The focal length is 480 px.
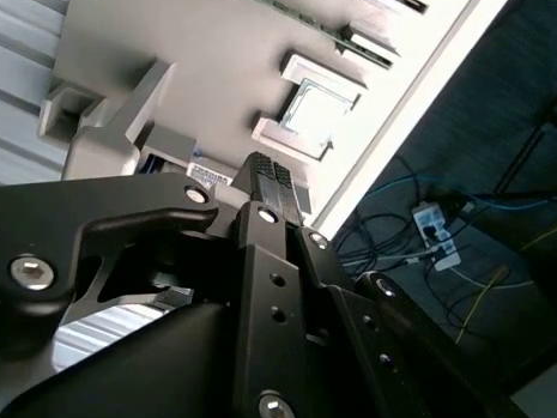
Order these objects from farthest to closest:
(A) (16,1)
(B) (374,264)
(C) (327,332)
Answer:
(B) (374,264), (A) (16,1), (C) (327,332)

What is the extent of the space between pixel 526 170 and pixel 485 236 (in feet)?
0.715

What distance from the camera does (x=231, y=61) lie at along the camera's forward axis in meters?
0.320

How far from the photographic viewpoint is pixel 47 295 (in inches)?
2.58

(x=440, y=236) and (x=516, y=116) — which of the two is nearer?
(x=516, y=116)

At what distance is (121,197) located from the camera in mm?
96

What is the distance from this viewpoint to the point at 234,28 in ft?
1.012

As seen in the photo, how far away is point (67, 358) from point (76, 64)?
309 mm

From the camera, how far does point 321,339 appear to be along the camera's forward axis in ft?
0.321

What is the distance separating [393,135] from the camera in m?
0.357

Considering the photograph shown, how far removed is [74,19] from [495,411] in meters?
0.319

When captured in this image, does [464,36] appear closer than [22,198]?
No

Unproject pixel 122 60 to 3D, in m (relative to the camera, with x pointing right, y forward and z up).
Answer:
(-0.106, 0.317, 0.101)

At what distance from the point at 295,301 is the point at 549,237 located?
1.531m

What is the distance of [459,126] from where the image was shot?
122.1 centimetres

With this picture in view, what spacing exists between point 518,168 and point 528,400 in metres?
0.912

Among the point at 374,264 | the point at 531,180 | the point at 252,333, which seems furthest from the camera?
the point at 374,264

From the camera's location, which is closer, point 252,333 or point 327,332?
point 252,333

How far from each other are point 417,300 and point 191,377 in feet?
5.096

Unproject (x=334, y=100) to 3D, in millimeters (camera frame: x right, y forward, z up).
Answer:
(37, 323, 73)

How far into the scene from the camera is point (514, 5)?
1.081 meters

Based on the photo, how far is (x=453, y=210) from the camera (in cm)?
133.4

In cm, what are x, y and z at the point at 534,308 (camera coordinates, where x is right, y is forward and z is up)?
(81.5, 156.7, -31.9)
